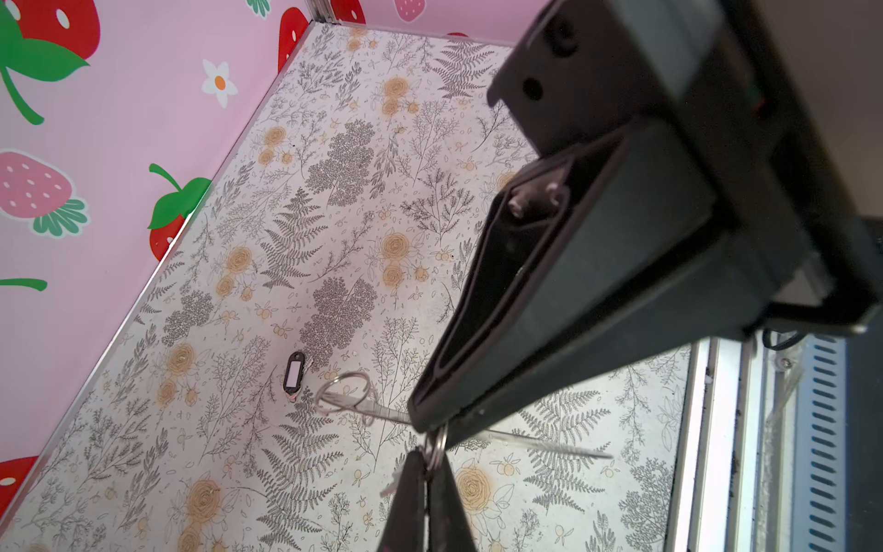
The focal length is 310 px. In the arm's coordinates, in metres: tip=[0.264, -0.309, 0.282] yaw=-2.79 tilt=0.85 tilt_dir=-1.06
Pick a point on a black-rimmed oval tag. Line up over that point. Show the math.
Black-rimmed oval tag: pixel (293, 370)
Spot straight below the gripper: (468, 431)
Error right in the picture ≈ -0.216 m
Error up in the picture ≈ 0.067 m
Picture right, in the arm's axes = (cos(yaw), sin(yaw)) = (cos(-2.79), sin(-2.79)) = (-0.939, -0.344)
Picture up, in the arm's axes = (-sin(yaw), cos(yaw)) = (0.344, -0.939)
Move = error right · picture right + error up · picture up = -0.216 · (-0.939, -0.344) + 0.067 · (0.344, -0.939) = (0.226, 0.011) m
New position = tip + move = (0.264, -0.309) + (0.226, 0.011) = (0.490, -0.298) m
Distance to move = √(0.226² + 0.011²) = 0.226 m
Lined up before the move (within 0.02 m)? 0.226 ≥ 0.02, so no
